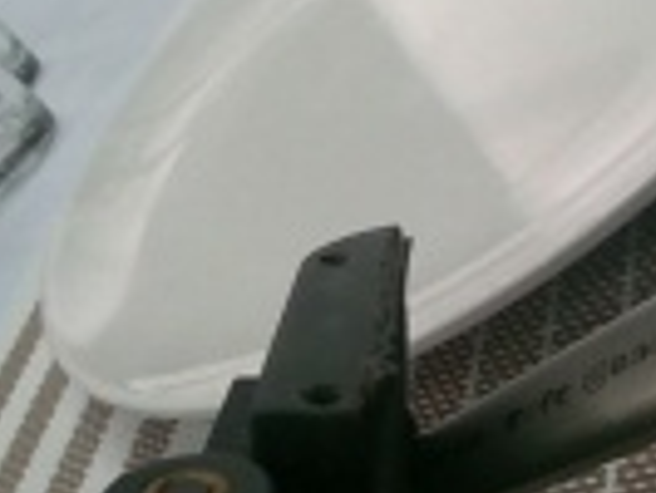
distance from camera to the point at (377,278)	9.4 centimetres
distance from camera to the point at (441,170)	19.9 centimetres
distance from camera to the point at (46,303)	23.6 centimetres
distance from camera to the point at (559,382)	8.9 centimetres
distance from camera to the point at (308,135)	24.4 centimetres
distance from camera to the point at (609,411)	8.5 centimetres
